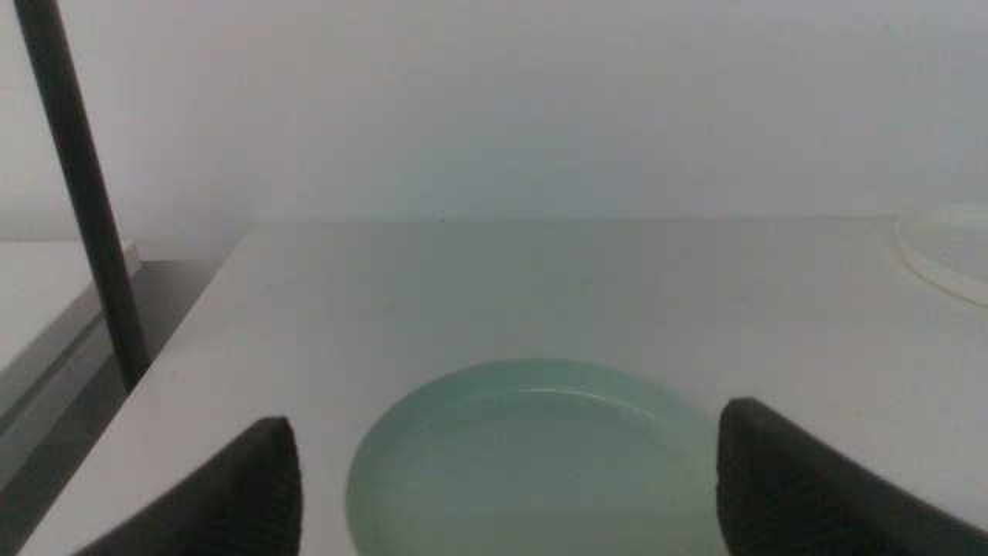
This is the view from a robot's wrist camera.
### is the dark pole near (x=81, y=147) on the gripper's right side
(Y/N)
N

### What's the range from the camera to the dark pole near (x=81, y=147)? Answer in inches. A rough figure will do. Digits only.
15

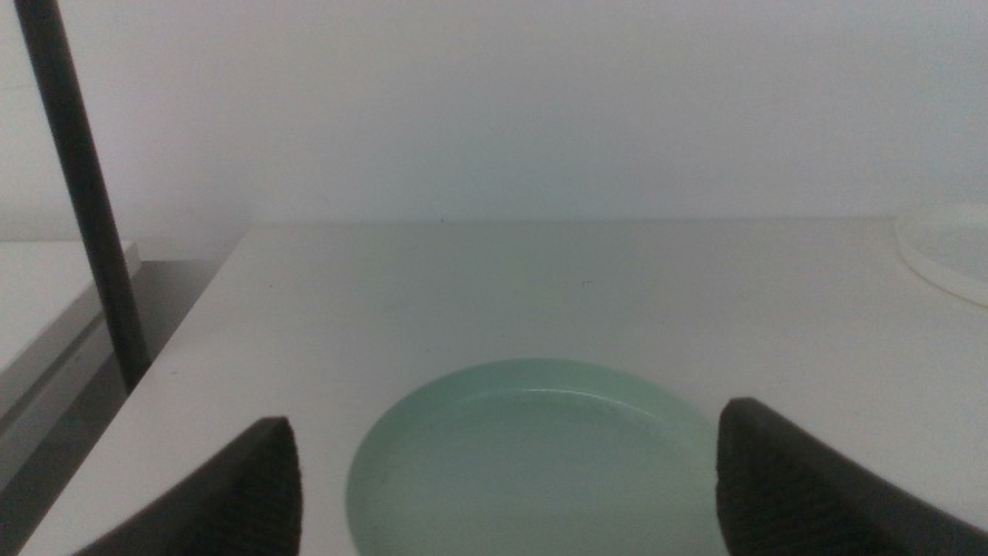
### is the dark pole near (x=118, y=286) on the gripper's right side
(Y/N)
N

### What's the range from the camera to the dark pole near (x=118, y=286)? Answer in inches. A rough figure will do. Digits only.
17

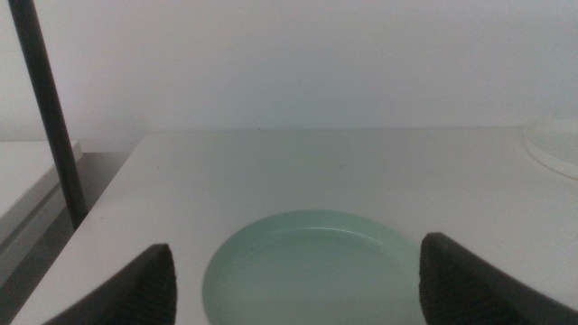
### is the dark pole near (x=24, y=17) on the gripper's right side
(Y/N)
N

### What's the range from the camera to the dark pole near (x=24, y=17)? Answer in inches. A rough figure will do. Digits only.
14

